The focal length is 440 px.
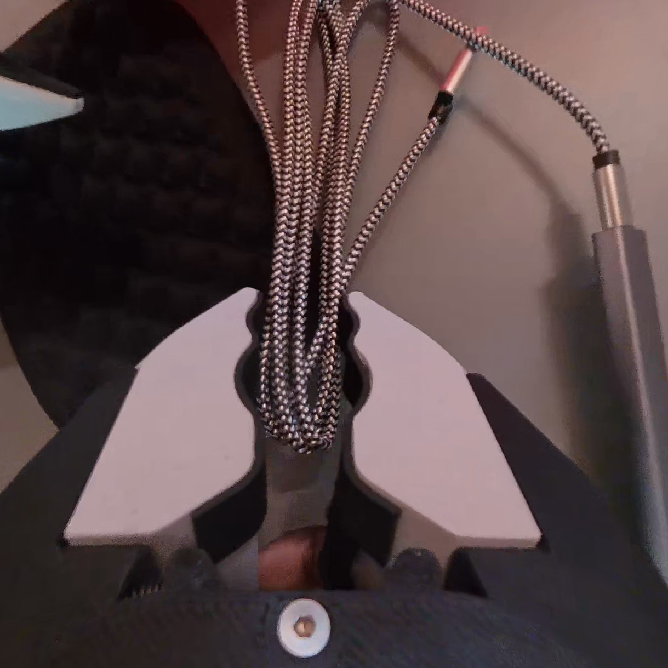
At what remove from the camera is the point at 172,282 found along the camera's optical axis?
0.500 ft

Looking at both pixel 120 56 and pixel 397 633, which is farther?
pixel 120 56

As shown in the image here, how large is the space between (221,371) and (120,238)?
95 millimetres

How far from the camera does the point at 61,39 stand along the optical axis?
166mm

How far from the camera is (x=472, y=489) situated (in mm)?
73

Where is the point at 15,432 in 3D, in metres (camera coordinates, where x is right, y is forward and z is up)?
(-0.139, 0.183, -0.042)

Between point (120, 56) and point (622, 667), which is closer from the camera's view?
point (622, 667)

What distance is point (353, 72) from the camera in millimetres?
166

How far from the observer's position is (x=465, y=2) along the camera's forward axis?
0.16 metres

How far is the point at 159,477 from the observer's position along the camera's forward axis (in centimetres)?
7.0

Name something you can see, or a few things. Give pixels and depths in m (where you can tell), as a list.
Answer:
- black-and-white braided usb-c cable [307,197]
- slim grey hub [625,338]: 0.127 m

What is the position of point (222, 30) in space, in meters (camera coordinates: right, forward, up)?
(-0.047, 0.175, 0.125)

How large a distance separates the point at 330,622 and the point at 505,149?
0.504ft

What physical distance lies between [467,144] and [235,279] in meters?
0.09

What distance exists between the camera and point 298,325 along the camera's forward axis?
138mm

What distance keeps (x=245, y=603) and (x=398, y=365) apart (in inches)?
2.25

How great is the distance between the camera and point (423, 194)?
0.522ft
